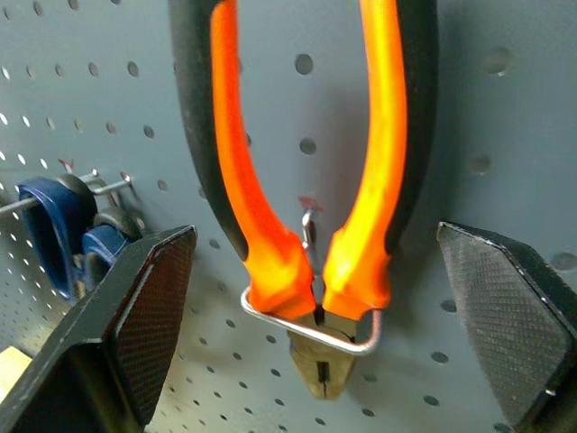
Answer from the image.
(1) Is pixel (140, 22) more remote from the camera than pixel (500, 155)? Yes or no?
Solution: yes
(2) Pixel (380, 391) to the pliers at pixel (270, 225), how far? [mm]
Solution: Roughly 112 mm.
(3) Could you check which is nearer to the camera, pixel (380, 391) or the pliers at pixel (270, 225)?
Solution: Closer: the pliers at pixel (270, 225)
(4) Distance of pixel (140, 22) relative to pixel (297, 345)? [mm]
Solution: Just about 125 mm.
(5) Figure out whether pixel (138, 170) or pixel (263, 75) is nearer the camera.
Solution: It looks like pixel (263, 75) is nearer.
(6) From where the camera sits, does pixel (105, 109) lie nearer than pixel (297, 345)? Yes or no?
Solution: no
